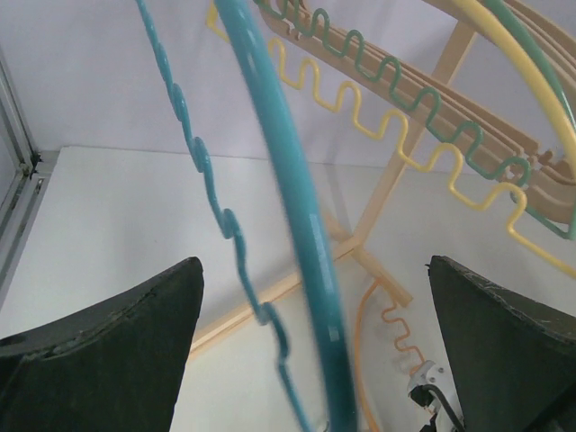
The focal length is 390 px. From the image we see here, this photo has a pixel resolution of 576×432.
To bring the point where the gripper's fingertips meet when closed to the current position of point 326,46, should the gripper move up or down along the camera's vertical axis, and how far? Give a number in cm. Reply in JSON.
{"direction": "up", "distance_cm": 19.1}

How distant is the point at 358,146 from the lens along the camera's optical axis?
829mm

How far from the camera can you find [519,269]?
2.456ft

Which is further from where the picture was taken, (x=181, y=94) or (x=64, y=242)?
(x=181, y=94)

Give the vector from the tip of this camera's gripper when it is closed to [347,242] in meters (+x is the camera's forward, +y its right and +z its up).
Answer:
(0.540, 0.097, -0.029)

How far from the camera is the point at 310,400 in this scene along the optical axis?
20.32 inches

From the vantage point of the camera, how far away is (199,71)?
662mm

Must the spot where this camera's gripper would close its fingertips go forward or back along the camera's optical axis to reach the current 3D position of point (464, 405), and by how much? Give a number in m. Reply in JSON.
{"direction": "back", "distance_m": 0.037}

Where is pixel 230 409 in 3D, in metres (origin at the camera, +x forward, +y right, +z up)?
(0.494, -0.071, -0.245)

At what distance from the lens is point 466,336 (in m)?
0.109

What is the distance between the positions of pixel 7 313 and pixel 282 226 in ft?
1.346

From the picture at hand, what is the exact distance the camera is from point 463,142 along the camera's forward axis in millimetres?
323

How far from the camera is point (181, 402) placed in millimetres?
490

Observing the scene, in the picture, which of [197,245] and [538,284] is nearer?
[197,245]

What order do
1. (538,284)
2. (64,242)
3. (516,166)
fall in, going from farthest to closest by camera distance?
(538,284), (64,242), (516,166)

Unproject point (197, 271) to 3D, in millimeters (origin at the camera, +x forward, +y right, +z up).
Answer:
(146, -33, -20)

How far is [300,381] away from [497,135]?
0.402 metres

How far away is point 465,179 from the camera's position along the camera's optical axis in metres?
0.916

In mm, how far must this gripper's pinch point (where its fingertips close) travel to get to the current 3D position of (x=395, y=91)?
261

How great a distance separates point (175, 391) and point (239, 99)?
2.125 feet

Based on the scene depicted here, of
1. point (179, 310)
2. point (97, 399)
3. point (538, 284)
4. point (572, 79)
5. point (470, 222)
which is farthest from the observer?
point (470, 222)

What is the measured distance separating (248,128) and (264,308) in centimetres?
36.1

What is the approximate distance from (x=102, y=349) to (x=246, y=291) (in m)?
0.514

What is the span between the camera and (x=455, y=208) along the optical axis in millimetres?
836

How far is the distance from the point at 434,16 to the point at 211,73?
15.27 inches

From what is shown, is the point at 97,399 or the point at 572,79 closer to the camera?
the point at 97,399

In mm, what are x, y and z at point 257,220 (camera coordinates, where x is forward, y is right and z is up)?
(709, -53, -7)
